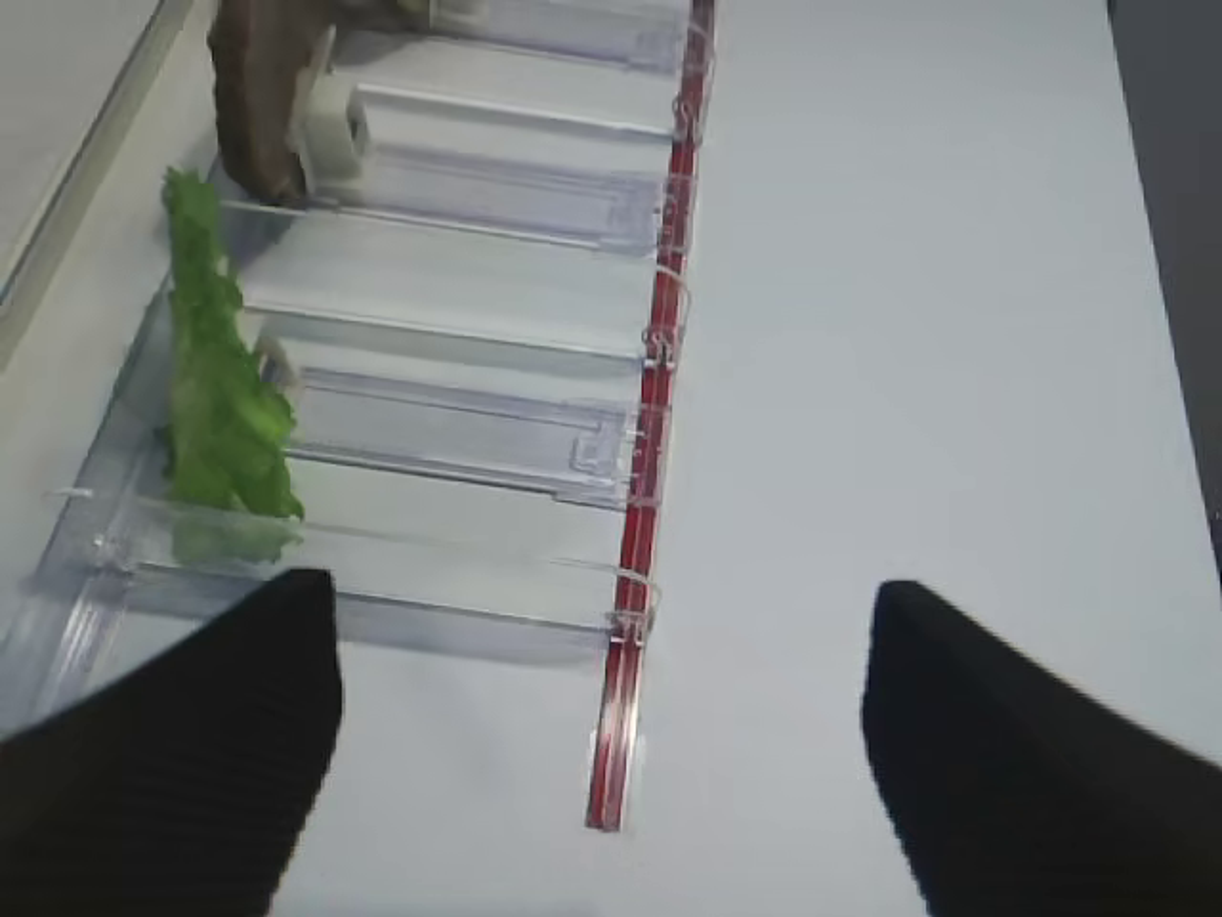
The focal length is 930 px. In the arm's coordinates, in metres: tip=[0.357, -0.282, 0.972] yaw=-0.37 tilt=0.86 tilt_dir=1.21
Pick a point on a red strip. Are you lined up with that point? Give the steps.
Red strip: at (625, 654)
Going straight down, the gripper lands at: (613, 789)
Error right in the image ≈ 0.004 m
Error up in the image ≈ 0.040 m
Image right, in the arm's axes = (cos(yaw), sin(yaw)) = (cos(-0.37), sin(-0.37)) = (0.932, -0.362)
Image up, in the arm's axes = (-sin(yaw), cos(yaw)) = (0.362, 0.932)
Move = error right * image right + error up * image up = 0.004 * (0.932, -0.362) + 0.040 * (0.362, 0.932) = (0.018, 0.036) m
Target = tip + move = (0.357, -0.282) + (0.018, 0.036) = (0.375, -0.246) m
Distance to move = sqrt(0.018^2 + 0.036^2) = 0.040 m
Lined up (within 0.02 m)? 0.040 >= 0.02, so no
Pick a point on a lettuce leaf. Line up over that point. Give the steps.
Lettuce leaf: at (231, 421)
Going straight down, the gripper lands at: (613, 789)
Error right in the image ≈ -0.103 m
Error up in the image ≈ 0.082 m
Image right, in the arm's axes = (cos(yaw), sin(yaw)) = (cos(-0.37), sin(-0.37)) = (0.932, -0.362)
Image up, in the arm's axes = (-sin(yaw), cos(yaw)) = (0.362, 0.932)
Move = error right * image right + error up * image up = -0.103 * (0.932, -0.362) + 0.082 * (0.362, 0.932) = (-0.066, 0.114) m
Target = tip + move = (0.357, -0.282) + (-0.066, 0.114) = (0.291, -0.168) m
Distance to move = sqrt((-0.066)^2 + 0.114^2) = 0.132 m
Lined up to begin with (within 0.02 m)? 0.132 >= 0.02, so no
